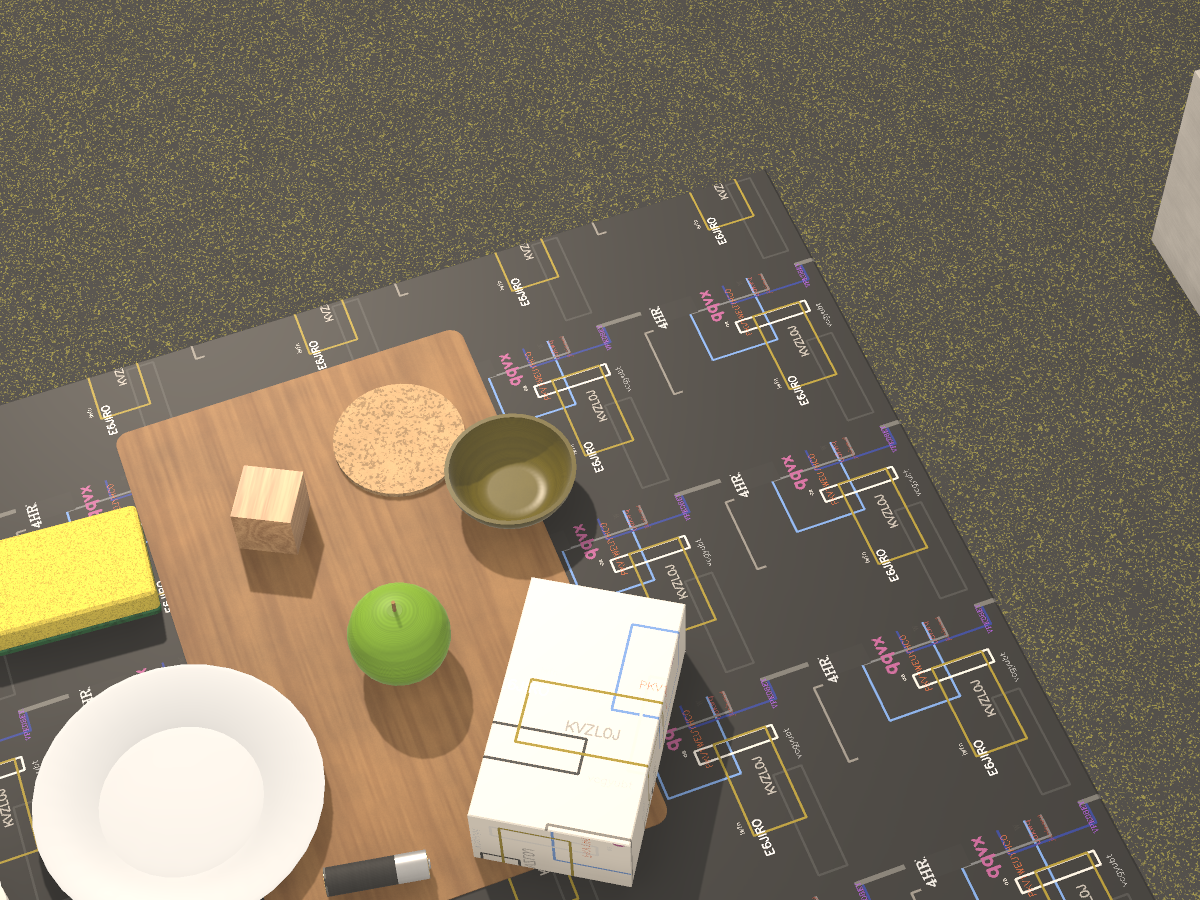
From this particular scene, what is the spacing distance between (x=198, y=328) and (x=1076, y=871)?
1293 mm

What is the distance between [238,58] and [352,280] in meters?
0.343

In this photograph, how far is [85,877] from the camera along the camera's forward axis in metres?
1.552

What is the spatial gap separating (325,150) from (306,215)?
9.0 cm

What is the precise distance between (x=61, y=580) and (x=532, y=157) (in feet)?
3.718

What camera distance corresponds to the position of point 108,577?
165.4 cm

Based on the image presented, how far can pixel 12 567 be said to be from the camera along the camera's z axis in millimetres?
1661

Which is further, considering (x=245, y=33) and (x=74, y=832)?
(x=245, y=33)

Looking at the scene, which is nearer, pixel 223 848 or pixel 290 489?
pixel 223 848

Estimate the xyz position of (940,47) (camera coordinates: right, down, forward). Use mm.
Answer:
(375, -443, 2747)

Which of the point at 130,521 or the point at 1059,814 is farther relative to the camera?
the point at 130,521

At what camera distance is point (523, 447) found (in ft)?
5.654

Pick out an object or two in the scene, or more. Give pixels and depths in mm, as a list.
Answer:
- coaster (396, 439): 1737 mm
- battery (376, 873): 1543 mm

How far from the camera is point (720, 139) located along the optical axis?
268.3cm

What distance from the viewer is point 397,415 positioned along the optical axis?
1748mm

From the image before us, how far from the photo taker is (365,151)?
268.6 cm

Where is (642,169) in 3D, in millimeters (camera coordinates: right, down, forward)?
(45, -299, 2662)

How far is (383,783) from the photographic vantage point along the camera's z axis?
1.596 meters
